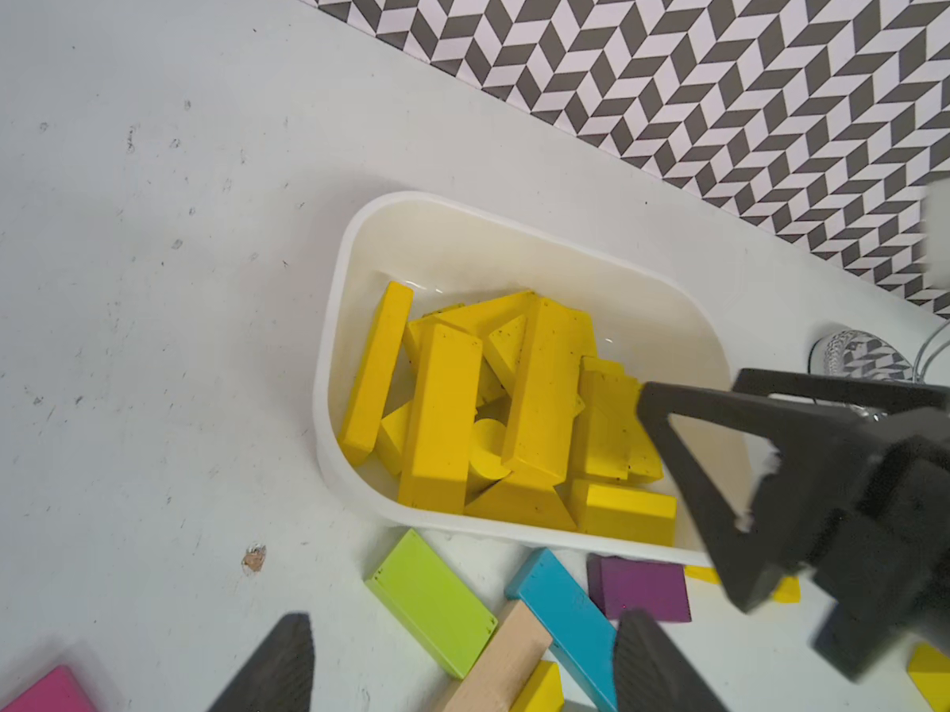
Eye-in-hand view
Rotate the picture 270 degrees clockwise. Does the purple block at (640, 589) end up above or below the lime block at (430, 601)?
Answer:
above
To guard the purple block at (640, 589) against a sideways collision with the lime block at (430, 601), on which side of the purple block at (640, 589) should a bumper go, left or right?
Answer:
left
